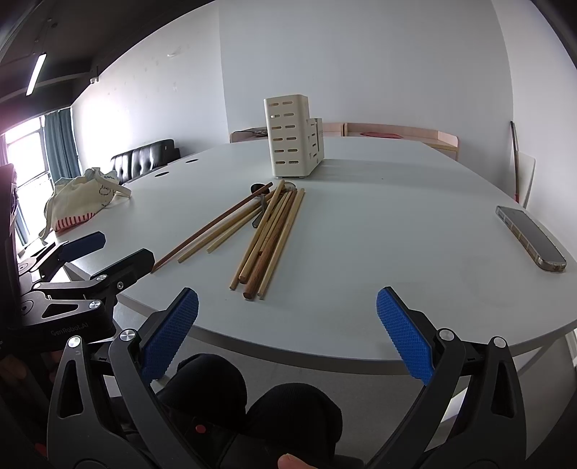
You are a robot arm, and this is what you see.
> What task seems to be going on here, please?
Possibly picking up or sorting sticks
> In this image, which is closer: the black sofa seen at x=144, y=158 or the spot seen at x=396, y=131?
the spot seen at x=396, y=131
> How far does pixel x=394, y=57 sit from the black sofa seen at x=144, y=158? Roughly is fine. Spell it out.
two hundred seventy-one centimetres
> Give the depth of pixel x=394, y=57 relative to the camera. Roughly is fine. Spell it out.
one hundred fourteen centimetres
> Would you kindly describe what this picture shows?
A gripper with blue-padded fingers is in front of a large pale table holding a group of wooden-looking sticks, a white slotted container and a dark phone-like device, with a cloth bag and a black sofa over to the left.
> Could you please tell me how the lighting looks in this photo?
Bright at the window, dim below the table
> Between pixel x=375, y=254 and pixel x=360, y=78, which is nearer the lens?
pixel x=375, y=254
